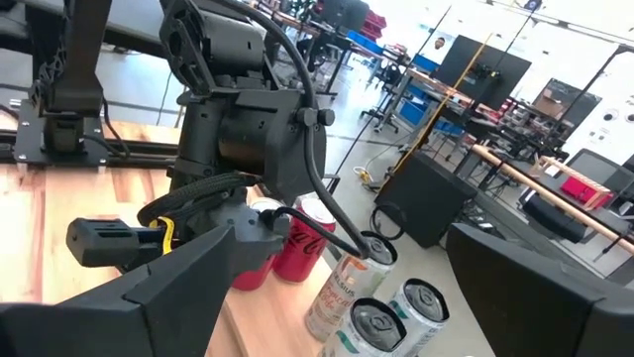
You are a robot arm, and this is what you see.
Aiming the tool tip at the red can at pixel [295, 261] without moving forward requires 1.5 inches left and 8.4 inches down.
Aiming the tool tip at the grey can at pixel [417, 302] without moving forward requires 3.7 inches right and 7.0 inches down.
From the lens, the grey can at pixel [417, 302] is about 12.9 inches away.
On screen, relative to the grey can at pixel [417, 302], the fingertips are higher.
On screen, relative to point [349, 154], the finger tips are lower.
